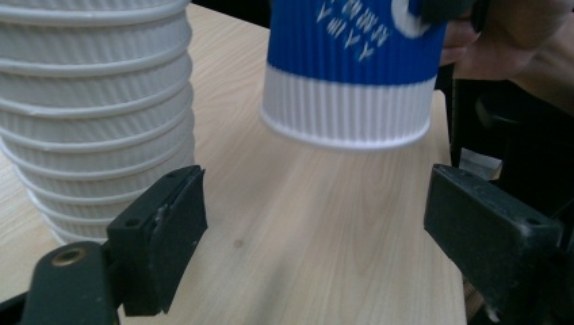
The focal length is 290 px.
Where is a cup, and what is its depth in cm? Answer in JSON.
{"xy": [354, 56], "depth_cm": 9.2}
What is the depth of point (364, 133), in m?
0.10
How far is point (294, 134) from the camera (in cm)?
10.9
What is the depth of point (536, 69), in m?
0.23
